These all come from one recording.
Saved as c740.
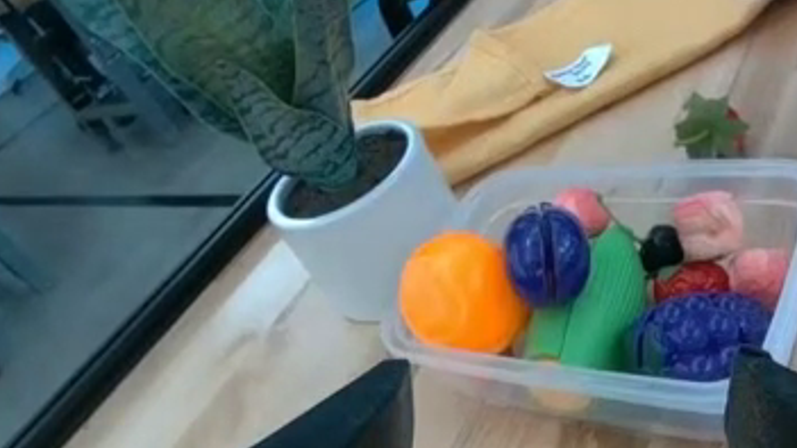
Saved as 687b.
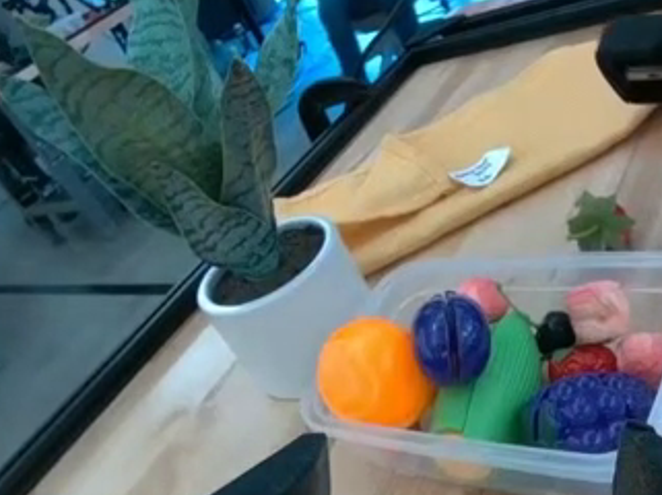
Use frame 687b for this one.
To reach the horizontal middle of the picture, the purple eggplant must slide left.
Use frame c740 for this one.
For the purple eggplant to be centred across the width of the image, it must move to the left.
